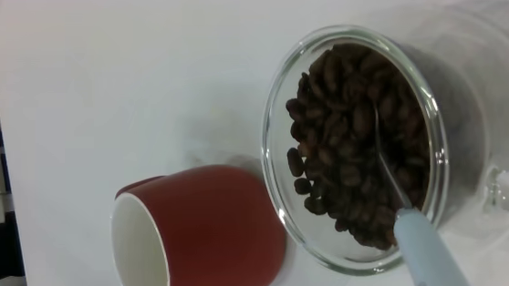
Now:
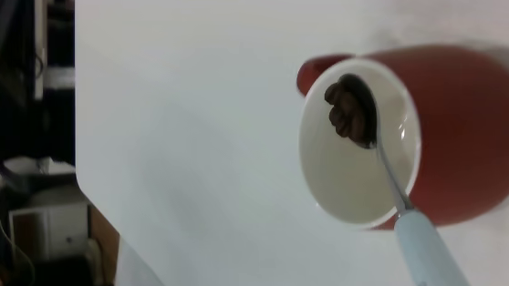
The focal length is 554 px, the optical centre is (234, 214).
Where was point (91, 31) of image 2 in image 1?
[17, 166]
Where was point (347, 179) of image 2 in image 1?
[156, 279]
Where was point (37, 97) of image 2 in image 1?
[0, 222]
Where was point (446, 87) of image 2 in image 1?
[189, 205]
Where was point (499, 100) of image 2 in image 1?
[241, 204]
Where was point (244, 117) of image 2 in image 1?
hidden
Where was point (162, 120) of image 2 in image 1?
[76, 236]
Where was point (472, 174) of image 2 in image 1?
[224, 265]
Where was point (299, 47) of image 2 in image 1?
[147, 168]
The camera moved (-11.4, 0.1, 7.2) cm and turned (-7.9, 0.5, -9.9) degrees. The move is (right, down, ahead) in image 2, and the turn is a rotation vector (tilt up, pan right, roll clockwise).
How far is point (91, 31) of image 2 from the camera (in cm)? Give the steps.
In image 1: (17, 166)
Lens distortion: small
Corrected for the turn = (17, 166) rotated by (7.9, -0.5, 9.9) degrees = (24, 49)
Disparity in x = 24 - 91 = -67 px
Pixels from centre = 24 - 234 = -210 px
Depth = (focal length · move right - pixels from centre · move ahead) / disparity = (554 · (-11.4) - (-210) · 7.2) / (-67) = (-6315.6 - (-1512)) / (-67) = -4803.6 / (-67) = 71.7 cm
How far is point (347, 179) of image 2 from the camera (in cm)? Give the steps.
In image 1: (156, 279)
Lens distortion: small
Corrected for the turn = (156, 279) rotated by (7.9, -0.5, 9.9) degrees = (148, 188)
Disparity in x = 148 - 347 = -199 px
Pixels from centre = 148 - 234 = -86 px
Depth = (focal length · move right - pixels from centre · move ahead) / disparity = (554 · (-11.4) - (-86) · 7.2) / (-199) = (-6315.6 - (-619.2)) / (-199) = -5696.4 / (-199) = 28.6 cm
